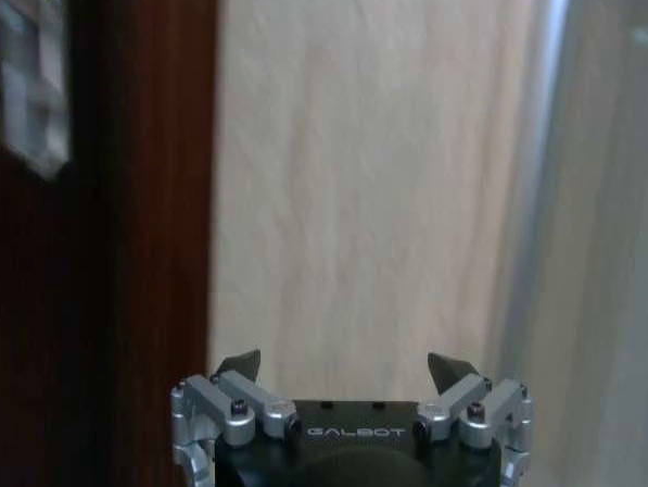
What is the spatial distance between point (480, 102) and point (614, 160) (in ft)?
0.574

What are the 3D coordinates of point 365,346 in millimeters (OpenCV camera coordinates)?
(49, 91, 416)

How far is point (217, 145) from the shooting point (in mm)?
282

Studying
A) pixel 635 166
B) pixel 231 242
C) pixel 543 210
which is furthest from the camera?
pixel 543 210

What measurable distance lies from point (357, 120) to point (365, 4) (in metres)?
0.083

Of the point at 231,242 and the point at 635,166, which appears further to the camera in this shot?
the point at 635,166

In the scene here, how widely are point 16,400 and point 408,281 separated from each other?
407 mm

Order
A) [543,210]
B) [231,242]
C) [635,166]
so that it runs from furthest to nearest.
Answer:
[543,210]
[635,166]
[231,242]

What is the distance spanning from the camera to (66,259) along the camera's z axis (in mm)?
322

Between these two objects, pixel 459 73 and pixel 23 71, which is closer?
pixel 23 71

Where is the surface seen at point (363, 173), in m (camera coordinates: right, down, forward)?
(0.042, -0.056, 0.374)

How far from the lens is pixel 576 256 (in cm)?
48.1

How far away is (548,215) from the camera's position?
51.1 centimetres

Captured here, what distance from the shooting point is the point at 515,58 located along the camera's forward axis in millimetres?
491

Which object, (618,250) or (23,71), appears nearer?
(23,71)

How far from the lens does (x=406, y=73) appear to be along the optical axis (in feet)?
1.270

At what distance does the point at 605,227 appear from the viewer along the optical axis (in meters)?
0.453

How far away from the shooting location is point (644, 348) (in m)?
0.424

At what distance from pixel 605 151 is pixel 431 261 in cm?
25.1

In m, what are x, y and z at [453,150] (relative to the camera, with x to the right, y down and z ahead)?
(0.165, -0.088, 0.447)

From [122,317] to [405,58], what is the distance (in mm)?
332

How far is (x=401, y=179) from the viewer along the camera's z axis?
0.406m

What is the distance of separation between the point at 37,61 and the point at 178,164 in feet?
0.466
